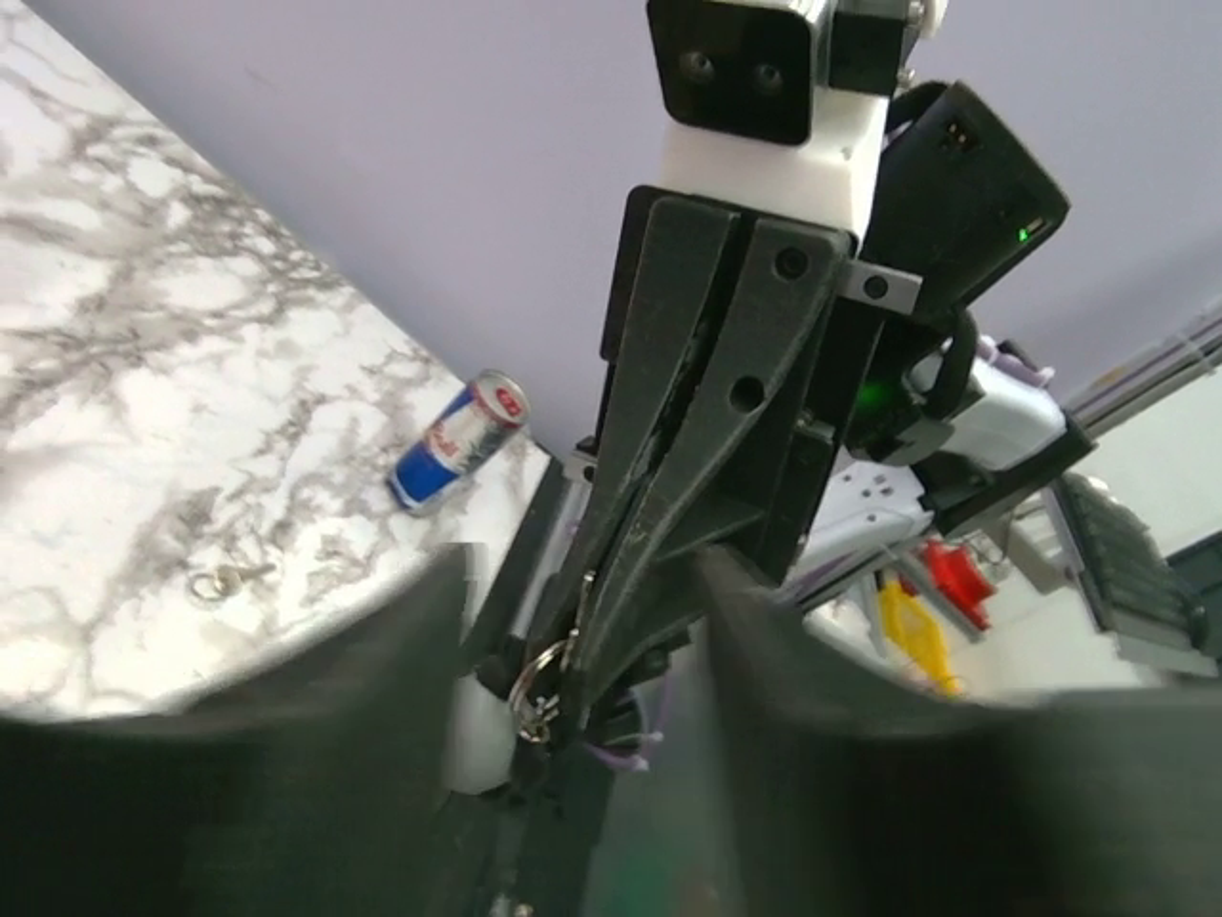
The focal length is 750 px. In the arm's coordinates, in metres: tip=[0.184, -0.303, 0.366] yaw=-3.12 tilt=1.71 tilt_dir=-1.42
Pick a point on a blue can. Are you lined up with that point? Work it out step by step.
Blue can: at (485, 415)
Going straight down, the gripper lands: below the image
Error right in the image ≈ 0.070 m
Error up in the image ≈ 0.346 m
Image right, in the arm's axes = (cos(yaw), sin(yaw)) = (cos(-3.12), sin(-3.12)) = (-1.000, -0.022)
Image up, in the arm's axes = (-sin(yaw), cos(yaw)) = (0.022, -1.000)
Move = error right · image right + error up · image up = 0.070 · (-1.000, -0.022) + 0.346 · (0.022, -1.000) = (-0.062, -0.348) m
Target = tip + move = (0.184, -0.303) + (-0.062, -0.348) = (0.122, -0.651) m
Length of the move = √((-0.062)² + (-0.348)²) = 0.353 m
Lined up (within 0.02 m)? 0.353 ≥ 0.02, so no
